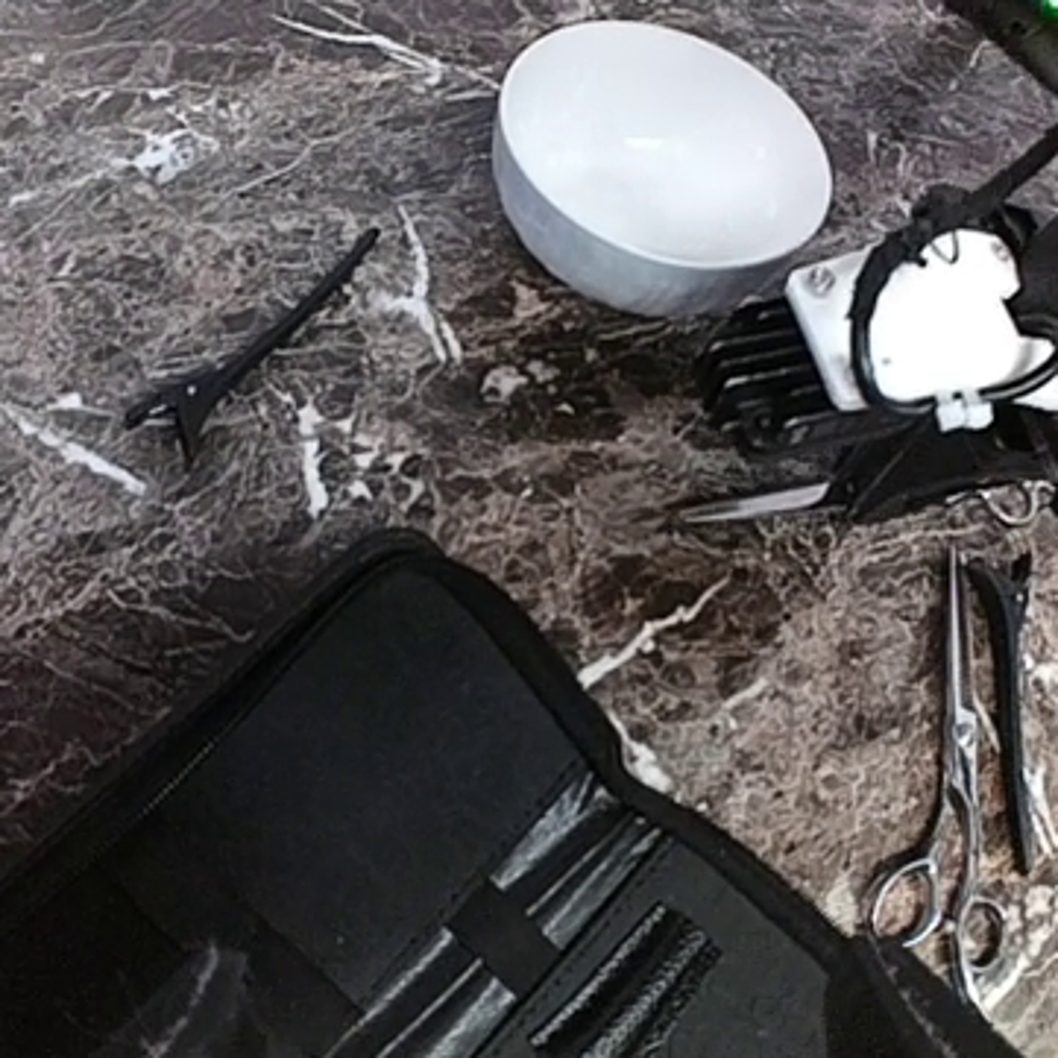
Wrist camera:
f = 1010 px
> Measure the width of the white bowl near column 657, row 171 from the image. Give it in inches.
4.3in
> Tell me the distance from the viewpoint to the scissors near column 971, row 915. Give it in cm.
28.4cm
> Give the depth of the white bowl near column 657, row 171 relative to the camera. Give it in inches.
14.3in
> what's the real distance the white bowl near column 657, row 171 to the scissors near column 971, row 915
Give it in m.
0.285m
